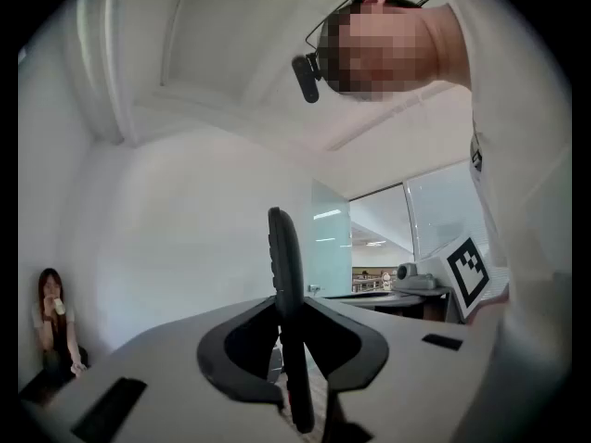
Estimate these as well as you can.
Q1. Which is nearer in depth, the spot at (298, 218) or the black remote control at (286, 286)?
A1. black remote control at (286, 286)

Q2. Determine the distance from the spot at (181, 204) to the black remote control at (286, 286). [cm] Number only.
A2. 121.8

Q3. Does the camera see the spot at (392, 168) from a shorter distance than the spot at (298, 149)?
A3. Yes

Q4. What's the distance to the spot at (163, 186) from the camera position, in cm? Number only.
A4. 84.0

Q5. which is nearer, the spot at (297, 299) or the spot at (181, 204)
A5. spot at (297, 299)

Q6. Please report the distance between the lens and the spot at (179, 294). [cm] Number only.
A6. 76.0

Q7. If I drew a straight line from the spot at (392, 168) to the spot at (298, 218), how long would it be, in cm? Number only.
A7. 145.6

